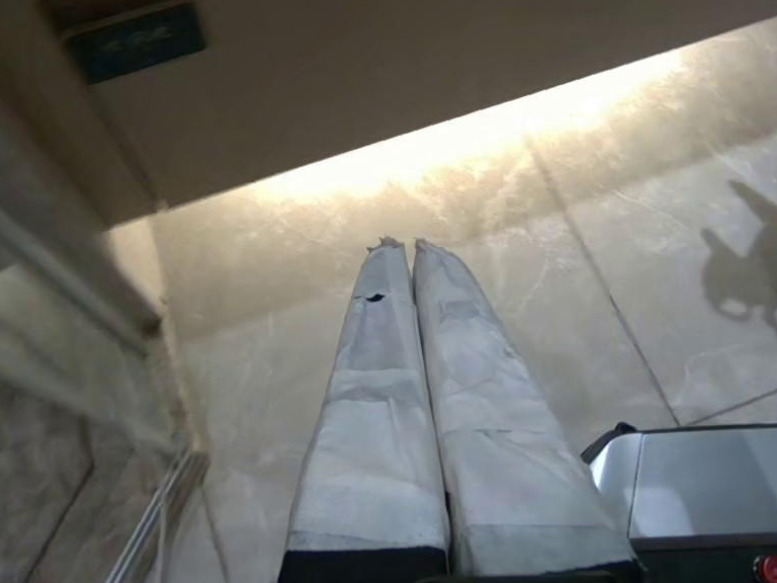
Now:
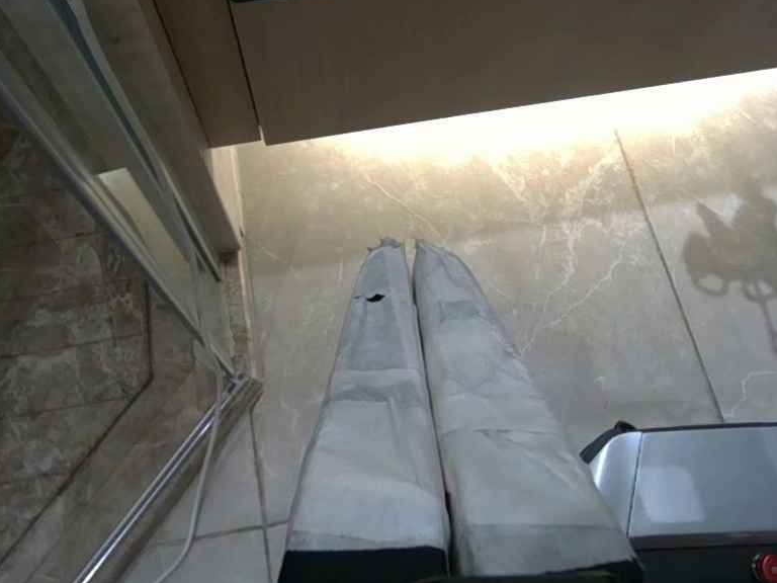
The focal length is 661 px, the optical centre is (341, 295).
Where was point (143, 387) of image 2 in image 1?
[84, 479]
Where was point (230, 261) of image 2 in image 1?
[155, 333]
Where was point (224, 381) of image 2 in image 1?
[164, 463]
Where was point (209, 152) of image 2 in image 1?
[107, 232]
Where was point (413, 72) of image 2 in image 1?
[302, 122]
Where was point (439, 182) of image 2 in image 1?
[358, 214]
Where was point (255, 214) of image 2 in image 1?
[175, 277]
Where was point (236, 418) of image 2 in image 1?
[186, 495]
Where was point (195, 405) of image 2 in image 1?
[141, 489]
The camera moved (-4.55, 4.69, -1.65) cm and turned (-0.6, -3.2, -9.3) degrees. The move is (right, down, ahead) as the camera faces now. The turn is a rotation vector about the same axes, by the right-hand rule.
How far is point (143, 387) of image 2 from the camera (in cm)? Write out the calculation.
Same point in image 1: (84, 479)
Lens distortion: small
With the camera's turn undone = (84, 479) rotated by (0.6, 3.2, 9.3) degrees = (101, 428)
Parallax in x = 101 - 143 = -42 px
Pixels from centre = 101 - 341 = -240 px
Depth = (focal length · move right - pixels from centre · move ahead) / parallax = (661 · (-4.55) - (-240) · (-1.65)) / (-42) = (-3007.55 - 396) / (-42) = -3403.55 / (-42) = 81.0 cm
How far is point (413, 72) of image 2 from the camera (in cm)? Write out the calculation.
Same point in image 1: (302, 122)
Lens distortion: small
With the camera's turn undone = (302, 122) rotated by (0.6, 3.2, 9.3) degrees = (368, 114)
Parallax in x = 368 - 413 = -45 px
Pixels from centre = 368 - 341 = 27 px
Depth = (focal length · move right - pixels from centre · move ahead) / parallax = (661 · (-4.55) - 27 · (-1.65)) / (-45) = (-3007.55 - (-44.55)) / (-45) = -2963 / (-45) = 65.8 cm
